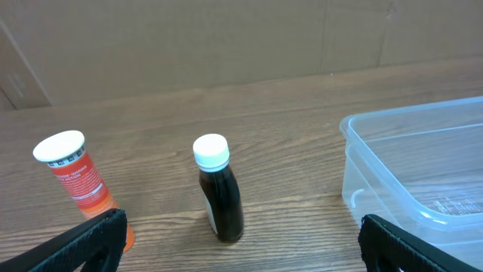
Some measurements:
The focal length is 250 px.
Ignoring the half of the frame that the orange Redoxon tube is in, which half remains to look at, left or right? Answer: right
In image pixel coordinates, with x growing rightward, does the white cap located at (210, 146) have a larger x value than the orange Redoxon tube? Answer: yes
